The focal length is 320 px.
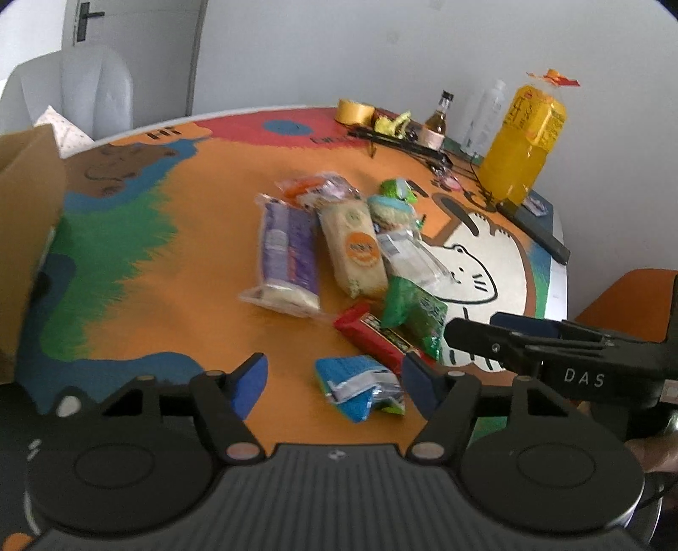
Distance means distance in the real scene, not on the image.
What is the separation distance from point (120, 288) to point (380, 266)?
201 mm

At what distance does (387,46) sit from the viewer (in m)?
0.832

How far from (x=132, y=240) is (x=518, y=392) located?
28.6 centimetres

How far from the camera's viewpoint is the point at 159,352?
173 mm

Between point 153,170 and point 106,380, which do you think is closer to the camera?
point 106,380

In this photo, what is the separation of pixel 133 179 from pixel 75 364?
24.0cm

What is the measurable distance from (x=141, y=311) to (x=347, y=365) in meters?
0.145

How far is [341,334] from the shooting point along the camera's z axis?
0.222m

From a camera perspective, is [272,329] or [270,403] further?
[272,329]

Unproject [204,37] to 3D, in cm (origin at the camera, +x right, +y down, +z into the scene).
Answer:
(-78.6, -146.2, 132.4)

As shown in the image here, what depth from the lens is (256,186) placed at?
1.113 feet

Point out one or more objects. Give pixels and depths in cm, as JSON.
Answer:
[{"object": "blue packet", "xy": [358, 387], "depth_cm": 16.0}]

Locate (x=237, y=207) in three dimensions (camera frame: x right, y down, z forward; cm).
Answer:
(-9.9, -7.7, 30.1)

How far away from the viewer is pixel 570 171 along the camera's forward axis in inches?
25.99

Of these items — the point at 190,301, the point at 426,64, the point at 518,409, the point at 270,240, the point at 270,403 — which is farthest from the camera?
the point at 426,64

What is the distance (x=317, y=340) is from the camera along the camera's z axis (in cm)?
21.4

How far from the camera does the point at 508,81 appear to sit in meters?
0.661

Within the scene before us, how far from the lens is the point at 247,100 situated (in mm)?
1339
